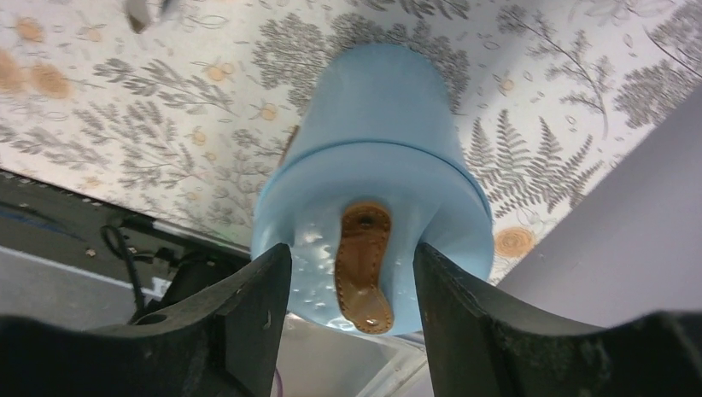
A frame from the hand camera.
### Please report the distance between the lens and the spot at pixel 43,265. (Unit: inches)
17.1in

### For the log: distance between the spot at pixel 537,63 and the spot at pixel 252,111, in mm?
213mm

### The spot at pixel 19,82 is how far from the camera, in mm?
296mm

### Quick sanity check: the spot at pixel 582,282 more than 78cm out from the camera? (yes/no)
no

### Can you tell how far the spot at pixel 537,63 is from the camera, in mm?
254mm

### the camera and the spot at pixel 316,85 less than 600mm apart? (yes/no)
yes

